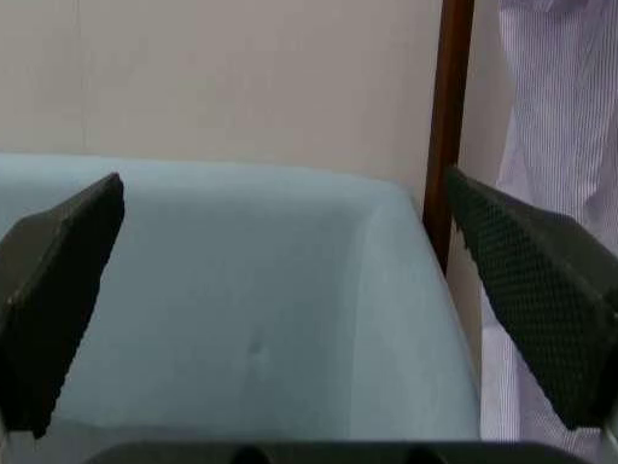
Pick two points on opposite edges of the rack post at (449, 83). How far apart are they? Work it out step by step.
True size ≈ 5.3 cm
Edges: (435, 82), (465, 85)
Apparent size = √((465 - 435)² + (85 - 82)²) = 30 px
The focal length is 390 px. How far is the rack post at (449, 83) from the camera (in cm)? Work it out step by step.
Depth = focal length × true size / apparent size = 390 × 5.3 / 30 = 68.9 cm
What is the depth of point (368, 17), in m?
0.698
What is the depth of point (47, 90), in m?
0.773
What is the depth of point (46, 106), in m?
0.778
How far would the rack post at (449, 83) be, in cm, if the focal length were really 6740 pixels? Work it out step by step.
Depth = focal length × true size / apparent size = 6740 × 5.3 / 30 = 1190.7 cm
